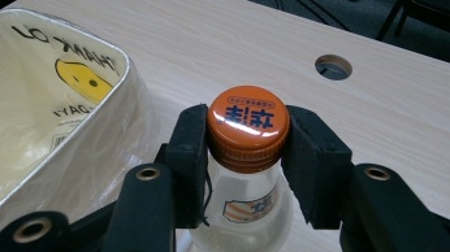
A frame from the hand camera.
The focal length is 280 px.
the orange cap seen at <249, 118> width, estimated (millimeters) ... 24
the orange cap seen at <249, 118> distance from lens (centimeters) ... 9
